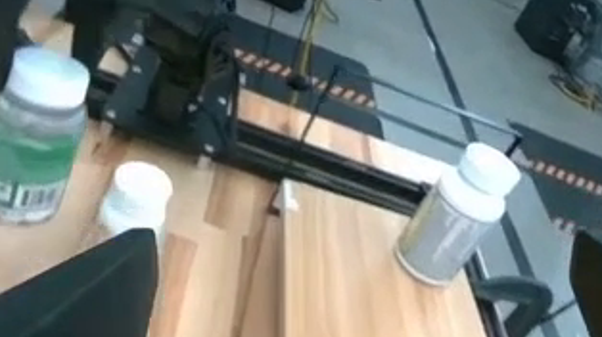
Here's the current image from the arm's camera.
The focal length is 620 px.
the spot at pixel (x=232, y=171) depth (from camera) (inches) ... 27.1
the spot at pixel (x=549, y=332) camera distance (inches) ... 84.5
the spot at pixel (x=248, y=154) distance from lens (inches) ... 27.7
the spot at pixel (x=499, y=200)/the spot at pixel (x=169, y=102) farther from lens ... spot at pixel (x=169, y=102)
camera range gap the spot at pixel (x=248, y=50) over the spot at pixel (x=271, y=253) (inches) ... 83.5
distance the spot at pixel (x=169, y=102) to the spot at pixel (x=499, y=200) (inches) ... 13.7
